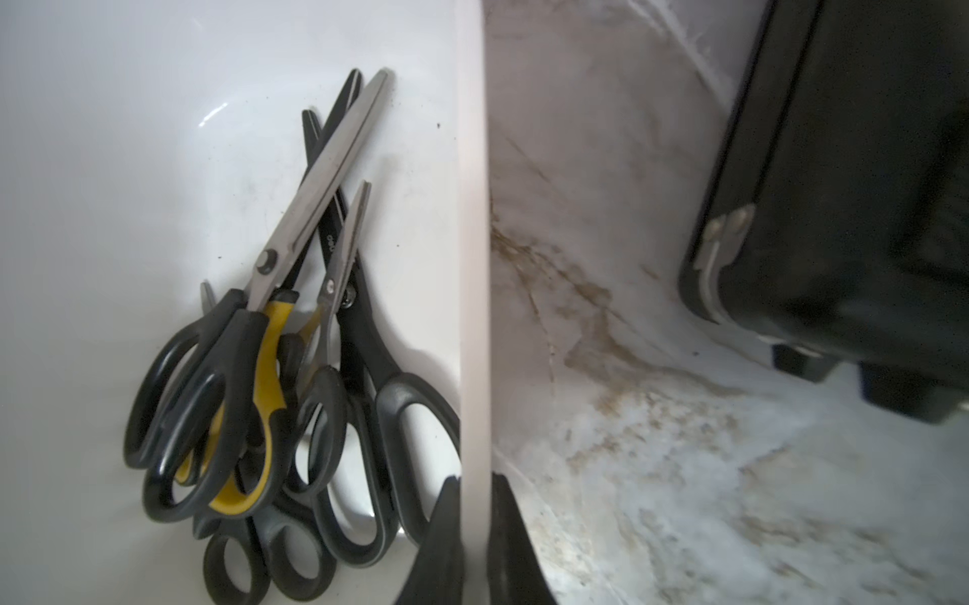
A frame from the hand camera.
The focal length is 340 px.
left/right distance from the fingertips to the flat black case located at 849,209
[A] right by 6.7 centimeters [B] left by 6.7 centimeters
A
In the wrist image, what vertical offset does the flat black case located at 849,209 have from the end effector's pointing axis?
[A] down by 7.4 centimeters [B] up by 7.4 centimeters
B
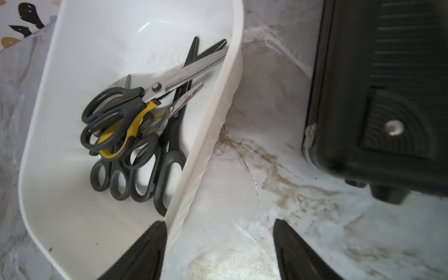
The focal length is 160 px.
left/right distance from the fingertips to the flat black case located at 388,72
[A] left by 7.4 centimeters [B] right by 7.4 centimeters
B
In the wrist image, what vertical offset does the flat black case located at 388,72 have from the end effector's pointing axis?
[A] up by 8.1 centimeters [B] down by 8.1 centimeters
A
